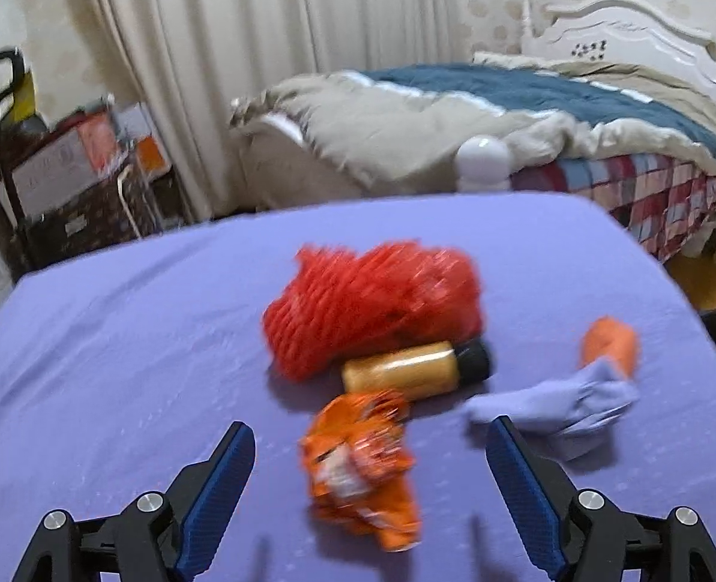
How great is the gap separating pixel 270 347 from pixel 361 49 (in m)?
2.16

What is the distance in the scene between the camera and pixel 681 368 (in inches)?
5.61

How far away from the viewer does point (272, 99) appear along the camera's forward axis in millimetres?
998

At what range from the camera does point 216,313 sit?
0.25m

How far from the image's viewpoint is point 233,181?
1.84 meters

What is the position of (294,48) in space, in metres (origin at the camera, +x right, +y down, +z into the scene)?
(-0.333, -1.282, 1.605)

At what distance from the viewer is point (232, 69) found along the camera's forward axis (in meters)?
1.52

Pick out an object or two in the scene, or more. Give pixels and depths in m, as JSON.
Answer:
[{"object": "orange pouch", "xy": [607, 345], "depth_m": 0.149}, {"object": "purple-covered table", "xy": [124, 348], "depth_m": 0.232}, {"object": "crumpled orange snack wrapper", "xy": [361, 468], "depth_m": 0.104}]

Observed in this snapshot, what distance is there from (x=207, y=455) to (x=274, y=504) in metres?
0.05

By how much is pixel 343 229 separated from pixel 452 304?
165mm

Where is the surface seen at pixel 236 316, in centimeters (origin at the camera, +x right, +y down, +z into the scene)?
(-8.2, 1.6, 24.1)

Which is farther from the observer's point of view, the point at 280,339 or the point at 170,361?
the point at 170,361

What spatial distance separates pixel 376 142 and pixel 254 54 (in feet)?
5.12

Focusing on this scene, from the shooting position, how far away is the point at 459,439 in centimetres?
14.6

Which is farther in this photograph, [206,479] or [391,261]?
[391,261]

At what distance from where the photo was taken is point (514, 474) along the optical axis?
0.278 feet

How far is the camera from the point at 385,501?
0.340 ft
